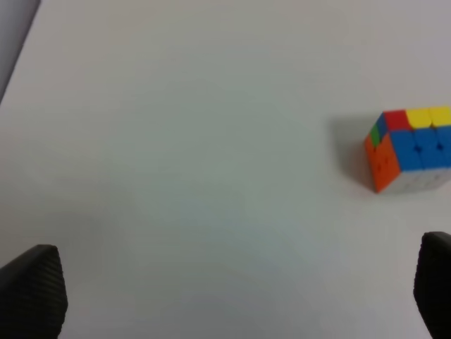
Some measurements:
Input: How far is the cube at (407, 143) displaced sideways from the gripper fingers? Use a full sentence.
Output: The lateral offset of the cube at (407, 143) from the gripper fingertips is 14.1 cm to the right.
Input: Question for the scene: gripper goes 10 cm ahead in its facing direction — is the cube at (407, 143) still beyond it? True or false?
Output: True.
